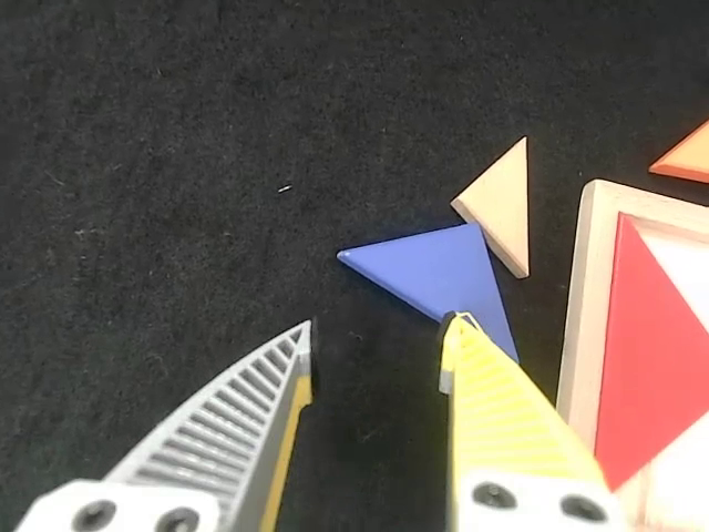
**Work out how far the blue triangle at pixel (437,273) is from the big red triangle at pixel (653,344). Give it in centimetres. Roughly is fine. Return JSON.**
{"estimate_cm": 8}

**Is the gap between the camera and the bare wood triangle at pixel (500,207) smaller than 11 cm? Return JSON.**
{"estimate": false}

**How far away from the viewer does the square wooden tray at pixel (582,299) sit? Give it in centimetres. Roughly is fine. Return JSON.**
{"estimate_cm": 17}

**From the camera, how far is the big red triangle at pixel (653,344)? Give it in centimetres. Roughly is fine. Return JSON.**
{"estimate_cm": 17}

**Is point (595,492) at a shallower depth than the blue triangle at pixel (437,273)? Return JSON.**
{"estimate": true}

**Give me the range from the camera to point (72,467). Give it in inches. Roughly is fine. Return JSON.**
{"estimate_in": 6}

